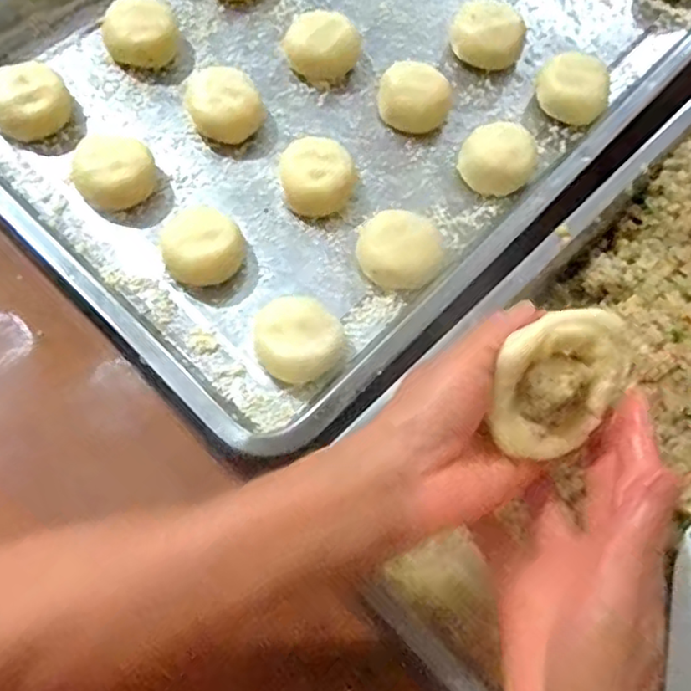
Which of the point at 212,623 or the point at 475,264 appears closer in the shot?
the point at 212,623

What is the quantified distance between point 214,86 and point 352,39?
0.369ft

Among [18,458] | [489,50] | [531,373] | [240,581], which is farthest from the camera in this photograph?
[489,50]

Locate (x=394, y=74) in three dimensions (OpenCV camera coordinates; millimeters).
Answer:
(35, -196, 482)

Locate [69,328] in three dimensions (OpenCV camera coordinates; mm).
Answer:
(-175, -11, 421)

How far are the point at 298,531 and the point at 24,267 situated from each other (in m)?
0.285

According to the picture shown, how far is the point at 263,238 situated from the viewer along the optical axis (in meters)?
0.450

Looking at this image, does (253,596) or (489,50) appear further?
(489,50)

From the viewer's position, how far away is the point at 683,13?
53.8 centimetres

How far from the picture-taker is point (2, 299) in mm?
425

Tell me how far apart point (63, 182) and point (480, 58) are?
0.319 meters

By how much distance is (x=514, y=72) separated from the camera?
0.517 metres

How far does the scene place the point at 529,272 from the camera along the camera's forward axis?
40.0cm

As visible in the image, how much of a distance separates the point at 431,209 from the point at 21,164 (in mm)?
284

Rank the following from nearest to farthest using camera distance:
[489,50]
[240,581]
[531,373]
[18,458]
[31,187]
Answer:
[240,581]
[531,373]
[18,458]
[31,187]
[489,50]

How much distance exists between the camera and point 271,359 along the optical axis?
1.291 ft

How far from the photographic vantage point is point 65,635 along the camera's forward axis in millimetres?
254

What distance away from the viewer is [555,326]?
0.948 feet

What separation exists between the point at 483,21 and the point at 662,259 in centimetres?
22.1

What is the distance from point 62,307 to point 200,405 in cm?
13.5

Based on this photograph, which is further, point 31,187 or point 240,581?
point 31,187

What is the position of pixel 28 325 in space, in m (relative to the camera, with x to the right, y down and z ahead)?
(-0.200, -0.013, 0.419)

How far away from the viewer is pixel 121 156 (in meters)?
0.428
